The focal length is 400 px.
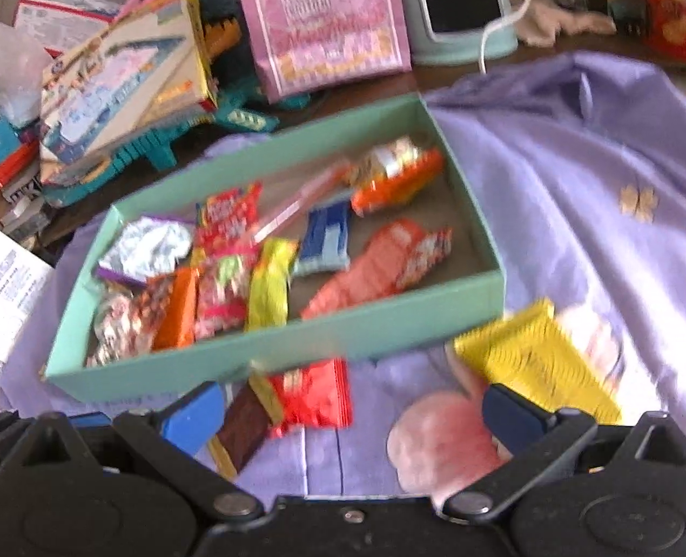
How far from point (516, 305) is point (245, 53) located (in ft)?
1.89

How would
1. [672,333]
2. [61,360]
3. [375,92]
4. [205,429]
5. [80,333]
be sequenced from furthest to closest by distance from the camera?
[375,92]
[80,333]
[61,360]
[672,333]
[205,429]

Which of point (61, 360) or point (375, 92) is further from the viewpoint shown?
point (375, 92)

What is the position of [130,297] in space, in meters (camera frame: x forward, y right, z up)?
(0.365, -0.215, -0.018)

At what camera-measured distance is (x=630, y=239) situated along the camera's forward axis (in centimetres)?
26.2

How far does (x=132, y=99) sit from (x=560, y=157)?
21.74 inches

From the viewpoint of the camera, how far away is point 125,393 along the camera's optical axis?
0.30 m

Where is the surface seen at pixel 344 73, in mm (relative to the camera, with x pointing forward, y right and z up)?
(503, 1, 284)

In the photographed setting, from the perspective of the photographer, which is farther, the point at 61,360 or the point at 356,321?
the point at 61,360

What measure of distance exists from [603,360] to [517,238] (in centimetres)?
11.8

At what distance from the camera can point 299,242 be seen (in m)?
0.34

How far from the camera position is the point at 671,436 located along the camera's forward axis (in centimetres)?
6.1

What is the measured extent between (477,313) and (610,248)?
0.13 m

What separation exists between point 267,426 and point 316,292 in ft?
0.37

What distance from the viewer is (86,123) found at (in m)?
0.48

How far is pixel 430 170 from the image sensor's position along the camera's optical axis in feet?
1.02

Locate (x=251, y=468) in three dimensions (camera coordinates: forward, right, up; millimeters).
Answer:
(244, -62, -127)

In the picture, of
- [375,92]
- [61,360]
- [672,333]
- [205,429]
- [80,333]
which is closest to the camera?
[205,429]

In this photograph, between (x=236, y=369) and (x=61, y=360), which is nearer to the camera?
(x=236, y=369)

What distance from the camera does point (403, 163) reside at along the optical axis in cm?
31.1

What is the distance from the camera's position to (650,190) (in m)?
0.28

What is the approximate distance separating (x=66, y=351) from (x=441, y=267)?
1.157ft

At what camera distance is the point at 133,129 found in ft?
1.58
